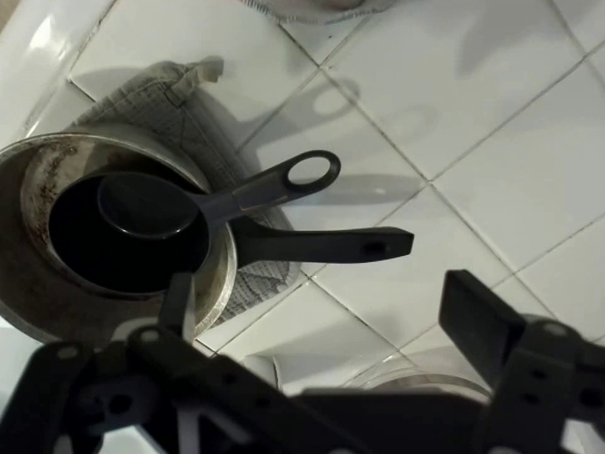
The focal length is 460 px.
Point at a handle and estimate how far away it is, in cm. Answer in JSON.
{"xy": [378, 243], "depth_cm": 29.1}
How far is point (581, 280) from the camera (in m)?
0.36
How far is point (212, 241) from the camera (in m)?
0.29
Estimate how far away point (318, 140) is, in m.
0.31
